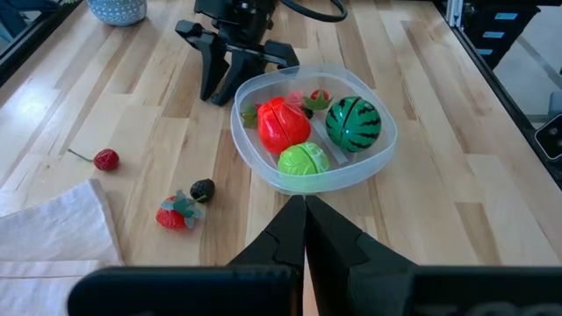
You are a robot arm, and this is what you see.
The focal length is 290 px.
**Relative to the blackberry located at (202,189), which way, right or left in the camera view, is the gripper's sideways misalignment? Format: JSON**
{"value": "right"}

**If I poke the left side of the blackberry, as seen in the image, does it move closer to the striped melon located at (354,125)? Format: JSON**
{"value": "yes"}

**With pixel rows counted downward from the top edge, which has the larger row number, the blackberry or the striped melon? Format: JSON**
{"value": "the blackberry"}

